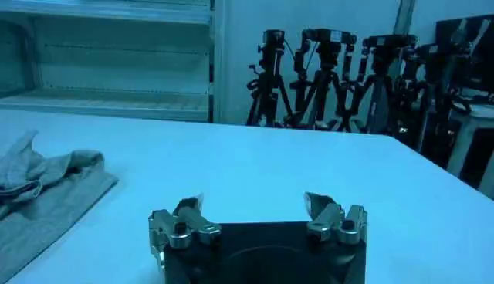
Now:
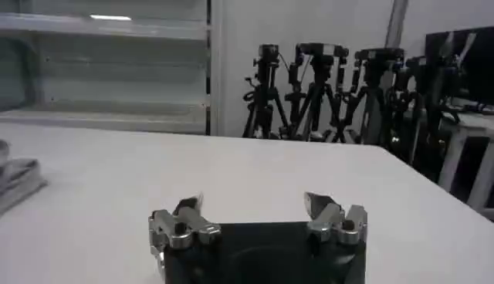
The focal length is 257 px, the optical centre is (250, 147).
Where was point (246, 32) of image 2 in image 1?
[250, 17]
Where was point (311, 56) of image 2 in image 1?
[317, 43]
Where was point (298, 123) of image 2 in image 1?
[303, 112]
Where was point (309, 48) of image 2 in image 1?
[315, 34]
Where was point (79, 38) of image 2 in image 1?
[78, 22]
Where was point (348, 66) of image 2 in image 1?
[355, 54]
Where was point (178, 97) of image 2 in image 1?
[180, 84]
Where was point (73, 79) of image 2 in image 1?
[72, 65]
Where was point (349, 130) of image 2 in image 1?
[355, 119]
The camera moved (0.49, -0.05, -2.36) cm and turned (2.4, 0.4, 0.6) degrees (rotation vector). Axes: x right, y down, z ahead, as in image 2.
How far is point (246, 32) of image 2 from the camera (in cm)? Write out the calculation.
Same point in image 1: (250, 17)
Lens distortion: small
Corrected for the turn = (250, 17) rotated by (-2.4, -0.4, -0.6) degrees = (247, 30)
Shift in y = 30 - 32 = -2 px, too small to triangulate
Depth by eye ≈ 147.1 cm
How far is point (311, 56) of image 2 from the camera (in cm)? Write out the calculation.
Same point in image 1: (317, 43)
Lens distortion: small
Corrected for the turn = (317, 43) rotated by (-2.4, -0.4, -0.6) degrees = (313, 55)
Shift in x = 313 - 311 = 2 px, too small to triangulate
Depth by eye ≈ 118.9 cm
